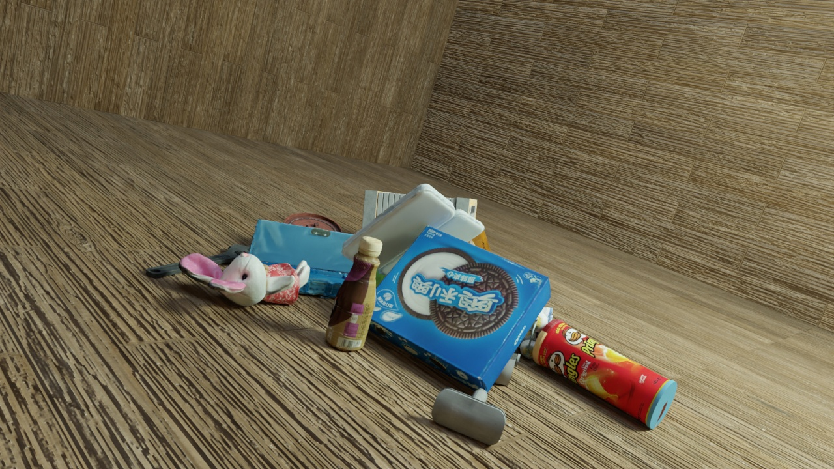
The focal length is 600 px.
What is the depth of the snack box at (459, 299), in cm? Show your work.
Opposite edges: (391, 268), (520, 343)
Real span ≈ 23.2 cm
Span in the image = sqrt((520 - 391)^2 + (343 - 268)^2) = 149 px
Distance = focal length * real span / span in the image = 600 * 23.2 / 149 = 93.4 cm
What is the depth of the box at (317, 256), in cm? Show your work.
Opposite edges: (249, 250), (351, 266)
Real span ≈ 18.6 cm
Span in the image = sqrt((351 - 249)^2 + (266 - 250)^2) = 103 px
Distance = focal length * real span / span in the image = 600 * 18.6 / 103 = 108.3 cm
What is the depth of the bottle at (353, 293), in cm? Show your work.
Opposite edges: (372, 237), (341, 350)
Real span ≈ 17.1 cm
Span in the image = sqrt((372 - 341)^2 + (350 - 237)^2) = 117 px
Distance = focal length * real span / span in the image = 600 * 17.1 / 117 = 87.7 cm
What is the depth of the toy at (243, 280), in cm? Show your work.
Opposite edges: (183, 272), (310, 272)
Real span ≈ 19.7 cm
Span in the image = 310 - 183 = 127 px
Distance = focal length * real span / span in the image = 600 * 19.7 / 127 = 93.1 cm
